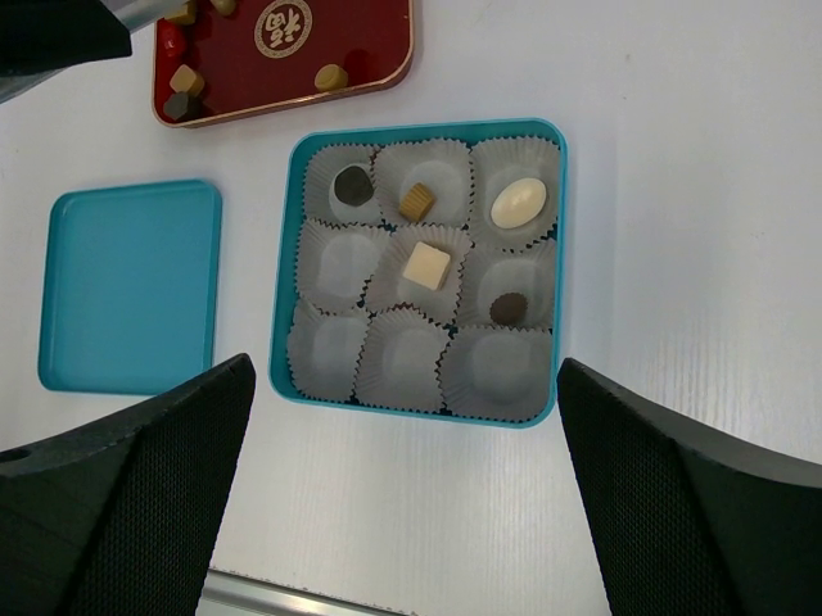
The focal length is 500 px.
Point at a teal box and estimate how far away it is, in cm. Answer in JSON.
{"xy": [472, 134], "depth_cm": 32.7}
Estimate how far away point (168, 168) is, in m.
0.45
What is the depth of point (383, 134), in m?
0.34
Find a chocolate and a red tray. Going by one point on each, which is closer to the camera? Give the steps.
Chocolate: at (509, 308), depth: about 32.8 cm
Red tray: at (258, 71), depth: about 42.7 cm
Compare the depths: 32.8 < 42.7
Closer: chocolate
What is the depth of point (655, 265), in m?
0.32
